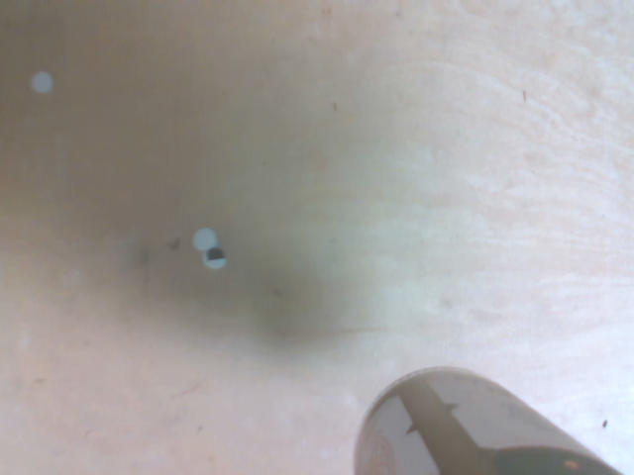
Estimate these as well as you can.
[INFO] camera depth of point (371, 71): 215 mm.
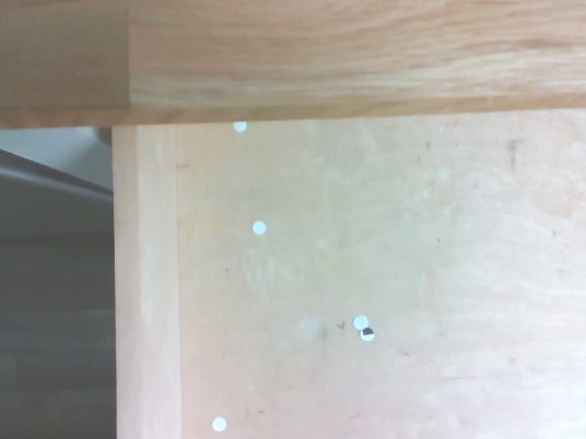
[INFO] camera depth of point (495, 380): 387 mm.
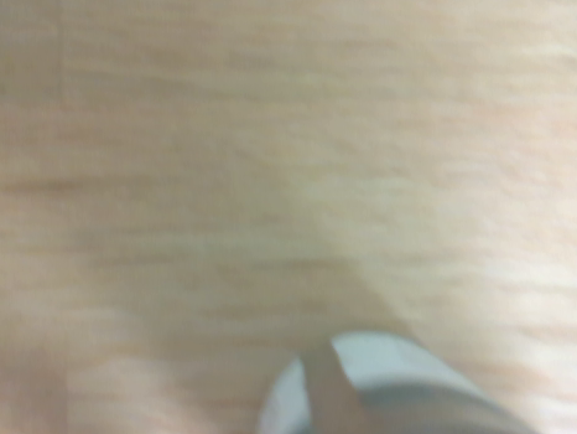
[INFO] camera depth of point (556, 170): 206 mm.
